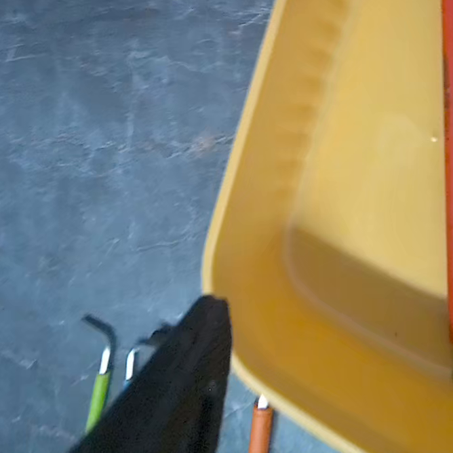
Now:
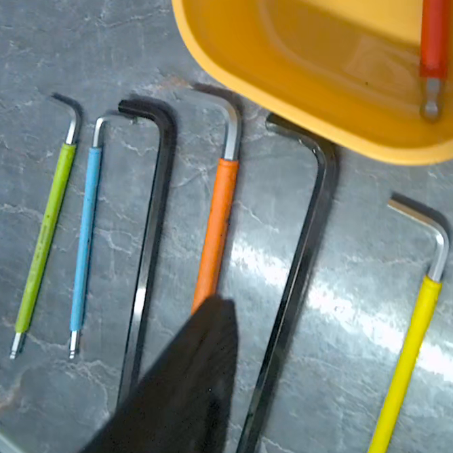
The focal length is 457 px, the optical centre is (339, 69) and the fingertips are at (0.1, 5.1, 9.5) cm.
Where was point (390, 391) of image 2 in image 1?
out of view
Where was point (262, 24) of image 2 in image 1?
[287, 272]
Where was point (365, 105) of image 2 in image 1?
[395, 369]
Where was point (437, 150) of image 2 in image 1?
out of view
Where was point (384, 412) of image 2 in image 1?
out of view
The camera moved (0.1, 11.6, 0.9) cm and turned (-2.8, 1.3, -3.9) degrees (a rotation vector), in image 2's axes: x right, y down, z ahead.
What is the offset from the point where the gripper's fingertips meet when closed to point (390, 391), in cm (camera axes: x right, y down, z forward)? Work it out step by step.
In image 1: out of view, so can't triangulate
Depth ≈ 22.9 cm
Right of the camera ≈ 2.6 cm
Down from the camera ≈ 15.1 cm
Offset = (right, down, depth) − fingertips = (2.6, 15.1, 22.9) − (0.1, 5.1, 9.5) = (2.5, 10.0, 13.4) cm
Is that point where the fingertips would close? no
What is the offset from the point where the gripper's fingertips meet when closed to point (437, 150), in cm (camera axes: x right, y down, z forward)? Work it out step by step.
In image 1: out of view, so can't triangulate
Depth ≈ 17.2 cm
Right of the camera = (x − centre x) × depth ÷ focal length = (437 − 339) × 17.2 ÷ 457 = 3.7 cm
Down from the camera = (y − centre y) × depth ÷ focal length = (150 − 69) × 17.2 ÷ 457 = 3.0 cm
Offset = (right, down, depth) − fingertips = (3.7, 3.0, 17.2) − (0.1, 5.1, 9.5) = (3.6, -2.1, 7.7) cm
Is that point where the fingertips would close? no
